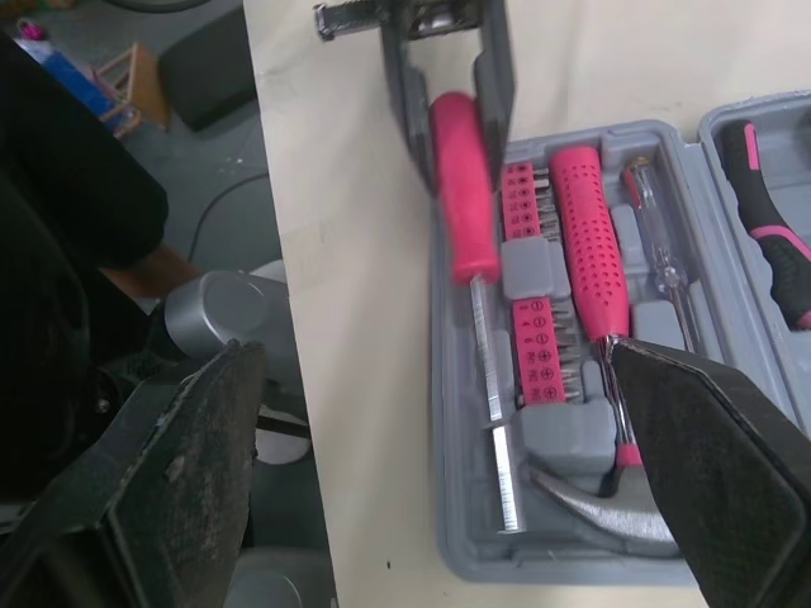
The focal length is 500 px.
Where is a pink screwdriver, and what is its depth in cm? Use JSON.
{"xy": [463, 176], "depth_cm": 20.1}
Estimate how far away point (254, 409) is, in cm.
9.4
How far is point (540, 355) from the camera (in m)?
0.204
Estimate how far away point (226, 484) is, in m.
0.075
